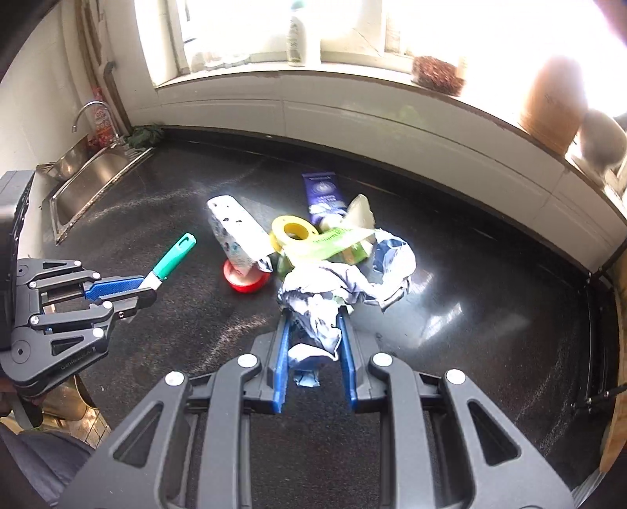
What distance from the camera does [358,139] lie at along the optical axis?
13.27 inches

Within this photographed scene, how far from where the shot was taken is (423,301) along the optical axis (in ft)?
0.83

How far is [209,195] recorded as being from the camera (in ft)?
1.23

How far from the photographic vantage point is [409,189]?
337mm

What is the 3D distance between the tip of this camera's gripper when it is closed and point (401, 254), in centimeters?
6.6

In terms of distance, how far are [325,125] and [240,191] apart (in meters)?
0.18

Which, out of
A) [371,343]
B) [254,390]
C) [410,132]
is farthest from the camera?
[410,132]

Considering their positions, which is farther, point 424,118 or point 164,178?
point 164,178

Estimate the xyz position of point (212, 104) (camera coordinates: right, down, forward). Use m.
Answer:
(-0.223, -0.330, 0.412)

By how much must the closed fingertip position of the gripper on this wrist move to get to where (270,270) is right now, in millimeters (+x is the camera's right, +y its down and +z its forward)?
(-50, -21, 130)

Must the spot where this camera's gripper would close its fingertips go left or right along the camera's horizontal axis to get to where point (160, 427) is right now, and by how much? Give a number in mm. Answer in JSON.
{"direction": "left", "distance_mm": 42}

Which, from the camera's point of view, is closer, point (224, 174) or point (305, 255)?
point (305, 255)

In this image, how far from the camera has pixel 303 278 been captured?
0.12m

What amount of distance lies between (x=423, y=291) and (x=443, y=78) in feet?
0.89

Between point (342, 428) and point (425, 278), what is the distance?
0.19 m

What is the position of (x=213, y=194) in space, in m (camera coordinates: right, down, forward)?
(-0.174, -0.107, 0.377)

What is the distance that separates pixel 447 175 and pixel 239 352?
356 mm

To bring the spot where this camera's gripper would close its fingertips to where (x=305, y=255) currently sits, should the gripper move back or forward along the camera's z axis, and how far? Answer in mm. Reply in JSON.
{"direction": "forward", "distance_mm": 94}

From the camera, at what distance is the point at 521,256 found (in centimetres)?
28.1

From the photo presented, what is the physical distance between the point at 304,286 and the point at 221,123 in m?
0.49

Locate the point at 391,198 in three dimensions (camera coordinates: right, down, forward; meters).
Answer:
(0.118, -0.089, 0.353)

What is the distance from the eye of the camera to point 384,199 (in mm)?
351

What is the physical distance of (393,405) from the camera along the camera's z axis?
0.179ft

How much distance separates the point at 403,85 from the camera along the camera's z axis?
23.6 cm

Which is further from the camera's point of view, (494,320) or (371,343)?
(494,320)

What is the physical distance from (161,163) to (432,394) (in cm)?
64.9

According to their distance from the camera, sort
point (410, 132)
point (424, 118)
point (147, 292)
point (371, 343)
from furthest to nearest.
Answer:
1. point (410, 132)
2. point (424, 118)
3. point (147, 292)
4. point (371, 343)
